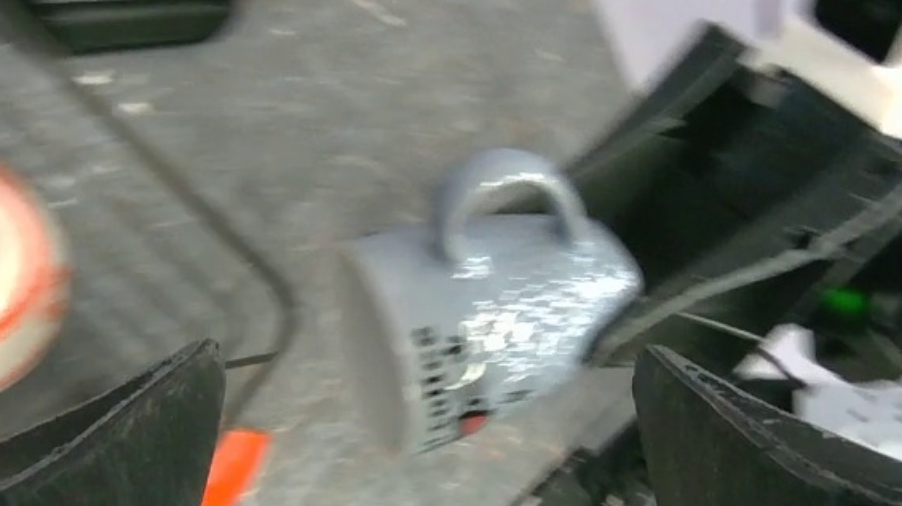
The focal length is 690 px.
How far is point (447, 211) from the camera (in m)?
0.173
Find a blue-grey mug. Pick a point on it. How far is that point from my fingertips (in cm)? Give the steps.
Where the fingertips would meet: pixel (432, 361), depth ≈ 14.9 cm
Blue-grey mug: pixel (479, 297), depth ≈ 18.4 cm
Forward = object depth − fingertip depth = 18.4 − 14.9 = 3.5 cm
Right of the fingertips ≈ 1.2 cm
Down from the fingertips ≈ -1.3 cm
Total distance = √(forward² + right² + down²) = √(3.5² + 1.2² + (-1.3)²) = 3.9 cm
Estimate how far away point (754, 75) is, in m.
0.257
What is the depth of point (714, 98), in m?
0.258
